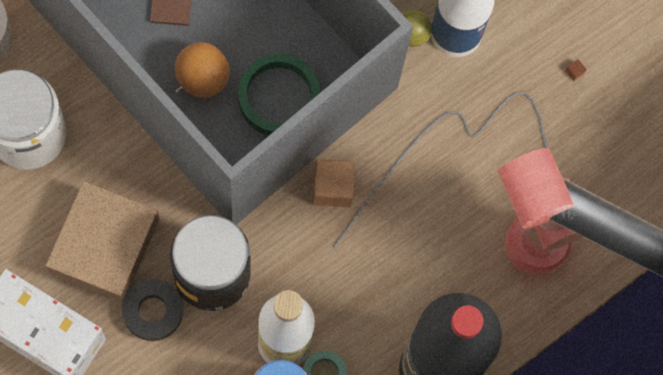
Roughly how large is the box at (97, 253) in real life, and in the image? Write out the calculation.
Physical size ≈ 11.2 cm
Edge pixels: (83, 287), (122, 196)
Size in the image = √((122 − 83)² + (287 − 196)²) = 99 px
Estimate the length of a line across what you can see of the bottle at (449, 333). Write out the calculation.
Physical size ≈ 9.1 cm
Edge pixels: (412, 333), (501, 333)
Size in the image = 501 − 412 = 89 px
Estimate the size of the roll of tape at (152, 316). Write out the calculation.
Physical size ≈ 7.1 cm
Edge pixels: (152, 279), (152, 341)
Size in the image = 341 − 279 = 62 px
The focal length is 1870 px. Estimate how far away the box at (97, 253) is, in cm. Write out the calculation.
Distance = focal length × physical size / size in the image = 1870 × 11.2 / 99 = 211.6 cm
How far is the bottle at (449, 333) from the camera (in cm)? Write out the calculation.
Distance = focal length × physical size / size in the image = 1870 × 9.1 / 89 = 191.2 cm
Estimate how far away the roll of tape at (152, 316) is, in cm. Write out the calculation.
Distance = focal length × physical size / size in the image = 1870 × 7.1 / 62 = 214.1 cm
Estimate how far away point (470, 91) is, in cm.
222.8
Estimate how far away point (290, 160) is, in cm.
210.5
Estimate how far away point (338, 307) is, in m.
2.155
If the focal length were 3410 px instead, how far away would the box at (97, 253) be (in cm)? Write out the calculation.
Distance = focal length × physical size / size in the image = 3410 × 11.2 / 99 = 385.8 cm
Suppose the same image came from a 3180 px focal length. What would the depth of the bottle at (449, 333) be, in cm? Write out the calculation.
Distance = focal length × physical size / size in the image = 3180 × 9.1 / 89 = 325.1 cm
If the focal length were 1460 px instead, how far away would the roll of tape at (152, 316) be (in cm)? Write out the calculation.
Distance = focal length × physical size / size in the image = 1460 × 7.1 / 62 = 167.2 cm
